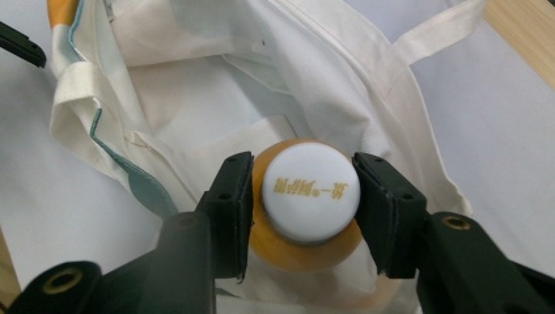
On screen, must the white cap located at x=310, y=186 move down or up to reach the bag located at x=199, y=80?
[a] down
[b] up
[b] up
Is the white cap located at x=310, y=186 too wide to fit between gripper fingers that open to 0.046 m?
[a] Yes
[b] No
[b] No
Which way, left or right, should the bag located at x=199, y=80 be dragged across the image to reach the white cap located at x=310, y=186?
[a] left
[b] right
[b] right
